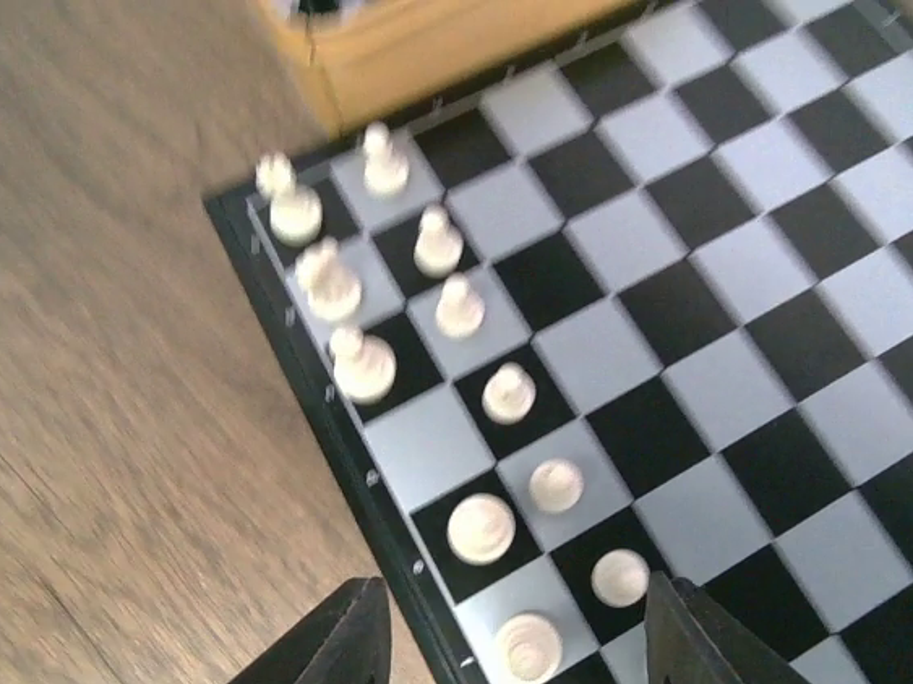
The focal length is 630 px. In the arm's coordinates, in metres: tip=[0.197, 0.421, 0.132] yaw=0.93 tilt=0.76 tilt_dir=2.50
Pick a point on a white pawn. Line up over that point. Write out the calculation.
White pawn: pixel (440, 242)
Spot straight below the gripper: (516, 608)
Offset right in the image ≈ -0.026 m
Offset up in the image ≈ 0.119 m
Image right, in the arm's axes = (cos(yaw), sin(yaw)) = (cos(0.93), sin(0.93)) = (0.598, 0.802)
Image up, in the arm's axes = (-sin(yaw), cos(yaw)) = (-0.802, 0.598)
Move = offset right * image right + offset up * image up = -0.026 * (0.598, 0.802) + 0.119 * (-0.802, 0.598) = (-0.111, 0.050) m
Goal = tip + move = (0.197, 0.421) + (-0.111, 0.050) = (0.086, 0.471) m
Distance to move = sqrt((-0.111)^2 + 0.050^2) = 0.122 m
Already lined up (within 0.02 m)? 0.122 >= 0.02, so no
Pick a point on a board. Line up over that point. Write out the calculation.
Board: pixel (743, 222)
Spot straight below the gripper: (516, 608)
Offset right in the image ≈ 0.082 m
Offset up in the image ≈ 0.131 m
Image right, in the arm's axes = (cos(yaw), sin(yaw)) = (cos(0.93), sin(0.93)) = (0.598, 0.802)
Image up, in the arm's axes = (-sin(yaw), cos(yaw)) = (-0.802, 0.598)
Move = offset right * image right + offset up * image up = 0.082 * (0.598, 0.802) + 0.131 * (-0.802, 0.598) = (-0.056, 0.144) m
Goal = tip + move = (0.197, 0.421) + (-0.056, 0.144) = (0.141, 0.565) m
Distance to move = sqrt((-0.056)^2 + 0.144^2) = 0.155 m
Already lined up (within 0.02 m)? 0.155 >= 0.02, so no
